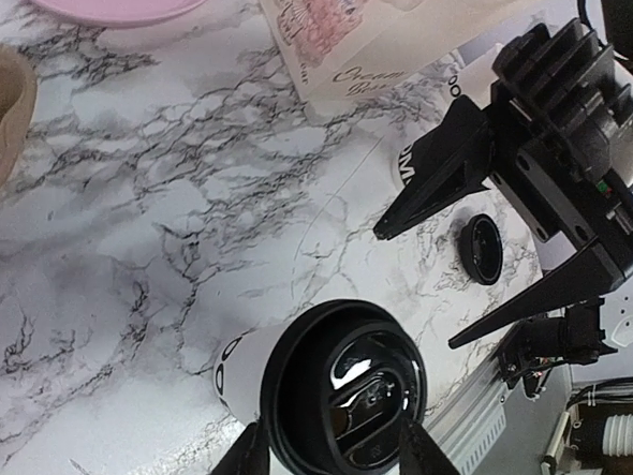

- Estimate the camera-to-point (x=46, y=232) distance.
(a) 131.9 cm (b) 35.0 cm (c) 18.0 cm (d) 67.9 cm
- c
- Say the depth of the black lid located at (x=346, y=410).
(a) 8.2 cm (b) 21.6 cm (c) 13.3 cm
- c
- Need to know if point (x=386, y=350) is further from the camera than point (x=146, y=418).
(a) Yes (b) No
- b
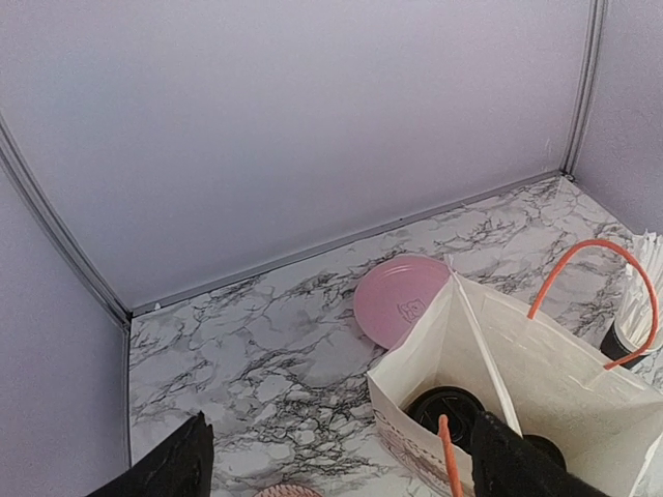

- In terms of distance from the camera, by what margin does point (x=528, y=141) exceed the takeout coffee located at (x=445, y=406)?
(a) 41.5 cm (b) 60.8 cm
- a
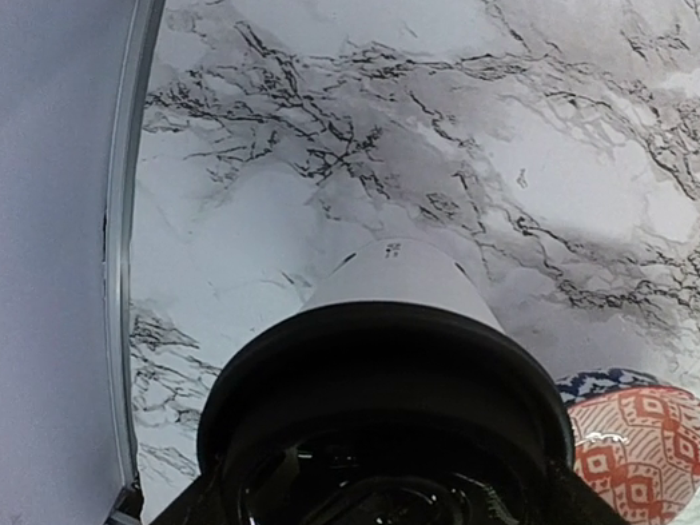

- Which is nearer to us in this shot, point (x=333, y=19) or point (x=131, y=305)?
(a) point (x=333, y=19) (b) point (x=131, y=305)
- a
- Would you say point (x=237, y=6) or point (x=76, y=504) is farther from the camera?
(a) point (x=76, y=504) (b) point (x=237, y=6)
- a
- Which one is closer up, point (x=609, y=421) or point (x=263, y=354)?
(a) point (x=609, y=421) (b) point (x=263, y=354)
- b
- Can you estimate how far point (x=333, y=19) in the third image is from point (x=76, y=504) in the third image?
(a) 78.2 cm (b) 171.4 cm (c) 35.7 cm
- c
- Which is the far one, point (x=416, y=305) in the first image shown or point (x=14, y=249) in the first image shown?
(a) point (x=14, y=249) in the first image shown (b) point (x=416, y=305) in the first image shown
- b
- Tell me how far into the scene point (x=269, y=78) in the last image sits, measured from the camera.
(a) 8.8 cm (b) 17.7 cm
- b
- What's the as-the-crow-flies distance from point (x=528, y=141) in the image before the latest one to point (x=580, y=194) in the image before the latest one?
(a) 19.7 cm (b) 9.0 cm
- a
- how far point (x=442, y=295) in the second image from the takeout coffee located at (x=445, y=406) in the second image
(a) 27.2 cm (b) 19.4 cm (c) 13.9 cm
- c
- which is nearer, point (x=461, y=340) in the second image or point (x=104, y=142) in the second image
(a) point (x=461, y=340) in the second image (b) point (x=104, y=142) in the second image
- a
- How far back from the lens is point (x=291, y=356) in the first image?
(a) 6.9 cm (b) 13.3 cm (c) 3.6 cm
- b
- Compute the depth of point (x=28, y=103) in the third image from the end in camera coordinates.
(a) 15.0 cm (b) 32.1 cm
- a
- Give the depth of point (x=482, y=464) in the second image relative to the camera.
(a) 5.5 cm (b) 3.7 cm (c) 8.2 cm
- c
